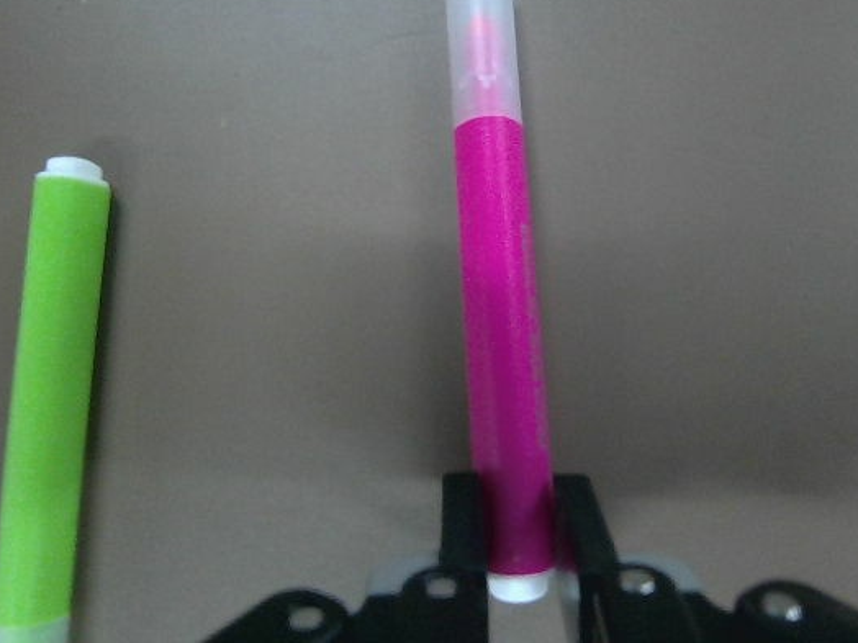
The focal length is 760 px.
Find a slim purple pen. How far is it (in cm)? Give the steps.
Location: (501, 314)
Opposite edges: (464, 285), (534, 280)
Size in the image = √((534 − 464)² + (285 − 280)²) = 70 px
True size ≈ 1.5 cm
Distance from the camera = focal length × true size / size in the image = 760 × 1.5 / 70 = 16.3 cm
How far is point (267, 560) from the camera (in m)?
0.164
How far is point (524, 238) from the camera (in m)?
0.161
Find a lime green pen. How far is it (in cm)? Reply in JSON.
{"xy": [33, 581], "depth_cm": 15.5}
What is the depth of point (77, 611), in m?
0.165
